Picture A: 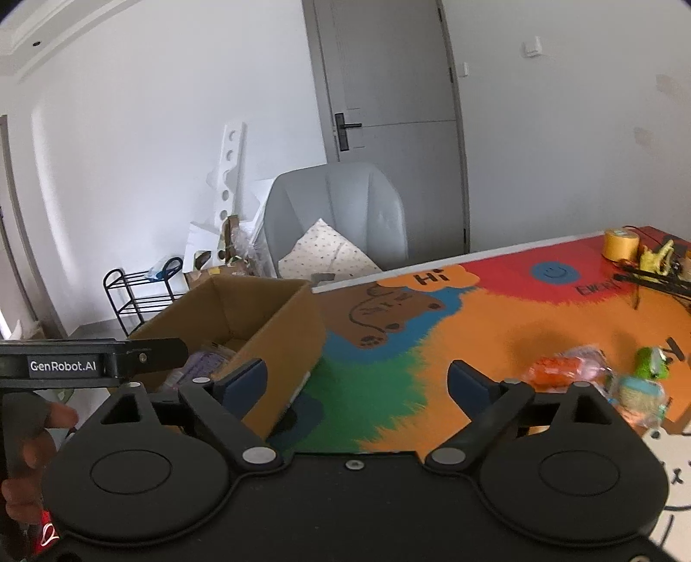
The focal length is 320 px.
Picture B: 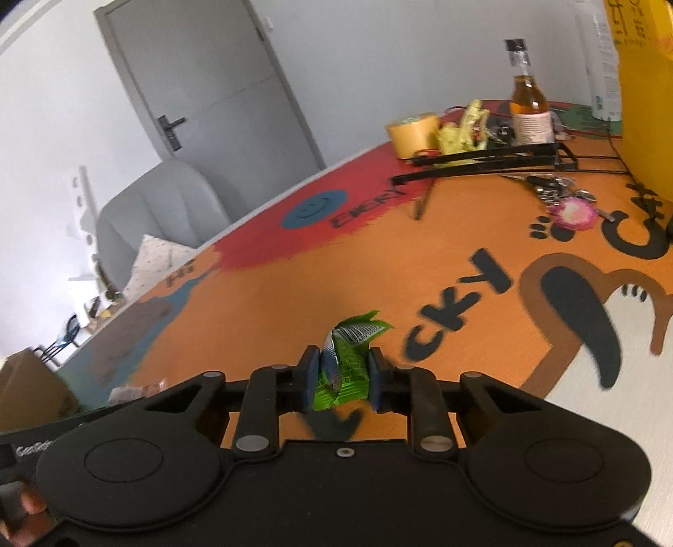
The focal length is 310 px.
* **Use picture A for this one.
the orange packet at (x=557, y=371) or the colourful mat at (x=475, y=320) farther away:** The colourful mat.
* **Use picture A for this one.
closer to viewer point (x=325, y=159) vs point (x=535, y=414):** Point (x=535, y=414).
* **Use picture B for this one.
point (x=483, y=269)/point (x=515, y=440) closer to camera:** Point (x=515, y=440).
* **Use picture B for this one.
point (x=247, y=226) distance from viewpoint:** 0.452 m.
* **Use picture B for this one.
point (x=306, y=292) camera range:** 0.266 m.
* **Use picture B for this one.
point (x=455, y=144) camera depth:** 0.343 m.
